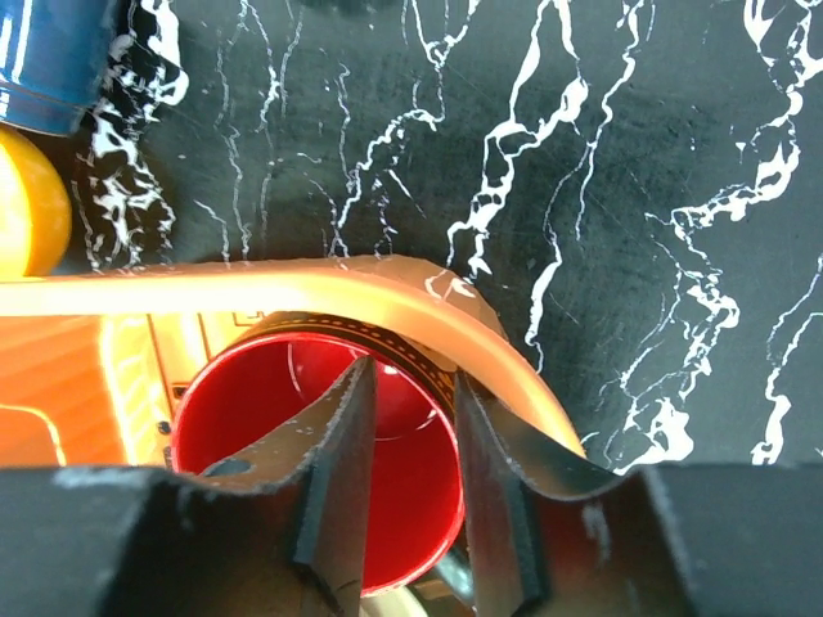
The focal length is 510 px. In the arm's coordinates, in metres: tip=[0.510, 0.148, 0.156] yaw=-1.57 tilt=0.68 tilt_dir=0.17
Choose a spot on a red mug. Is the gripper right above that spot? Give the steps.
Red mug: at (247, 386)
Spot straight below the gripper: (412, 375)
Gap right in the image ~ -0.073 m
Gap up in the image ~ -0.020 m
Image right, in the arm's axes = (cos(yaw), sin(yaw)) = (cos(-1.57), sin(-1.57)) = (0.001, -1.000)
Image up, in the arm's axes = (-sin(yaw), cos(yaw)) = (1.000, 0.001)
Move = gap right * image right + gap up * image up = -0.073 * (0.001, -1.000) + (-0.020) * (1.000, 0.001) = (-0.020, 0.073) m
New position = tip + move = (0.510, 0.148) + (-0.020, 0.073) = (0.490, 0.221) m
Length of the move = sqrt((-0.020)**2 + 0.073**2) = 0.076 m
Lined up (within 0.02 m)? 0.076 >= 0.02, so no
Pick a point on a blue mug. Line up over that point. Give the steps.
Blue mug: at (55, 41)
Spot straight below the gripper: (412, 375)
Gap right in the image ~ -0.180 m
Gap up in the image ~ 0.129 m
Image right, in the arm's axes = (cos(yaw), sin(yaw)) = (cos(-1.57), sin(-1.57)) = (0.001, -1.000)
Image up, in the arm's axes = (-sin(yaw), cos(yaw)) = (1.000, 0.001)
Move = gap right * image right + gap up * image up = -0.180 * (0.001, -1.000) + 0.129 * (1.000, 0.001) = (0.129, 0.180) m
New position = tip + move = (0.510, 0.148) + (0.129, 0.180) = (0.639, 0.328) m
Length of the move = sqrt(0.129**2 + 0.180**2) = 0.221 m
Lined up before moving (within 0.02 m)? 0.221 >= 0.02, so no
